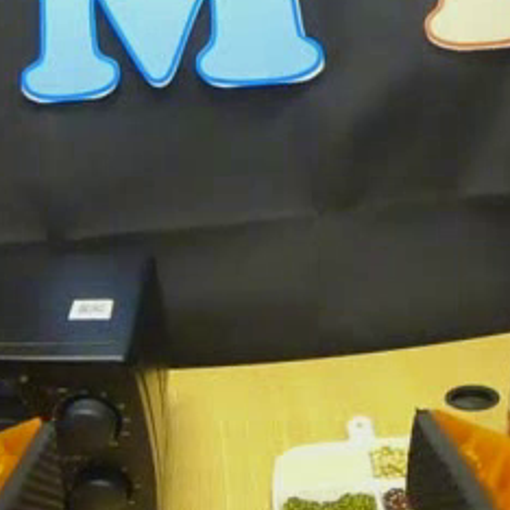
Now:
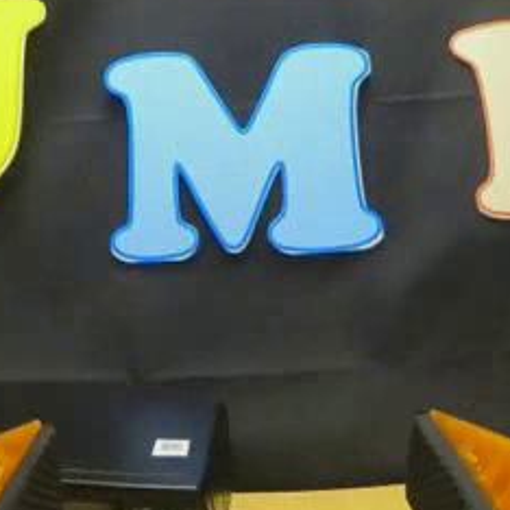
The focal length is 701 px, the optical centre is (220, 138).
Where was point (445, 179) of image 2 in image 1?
[390, 6]
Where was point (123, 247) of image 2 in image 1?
[34, 85]
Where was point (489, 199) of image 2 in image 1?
[439, 28]
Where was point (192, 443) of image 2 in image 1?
[116, 304]
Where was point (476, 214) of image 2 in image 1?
[425, 45]
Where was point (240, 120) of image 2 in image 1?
out of view
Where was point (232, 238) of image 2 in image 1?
[156, 71]
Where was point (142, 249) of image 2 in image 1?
[56, 87]
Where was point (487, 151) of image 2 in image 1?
out of view
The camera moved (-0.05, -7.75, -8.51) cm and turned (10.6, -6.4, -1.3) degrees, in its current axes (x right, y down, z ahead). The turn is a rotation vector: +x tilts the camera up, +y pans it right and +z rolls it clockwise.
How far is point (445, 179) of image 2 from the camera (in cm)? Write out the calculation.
Same point in image 1: (390, 6)
Lens distortion: too large to triangulate
Estimated depth ≈ 84.4 cm
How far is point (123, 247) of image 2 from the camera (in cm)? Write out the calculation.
Same point in image 1: (34, 85)
Lens distortion: too large to triangulate
Estimated depth ≈ 85.0 cm
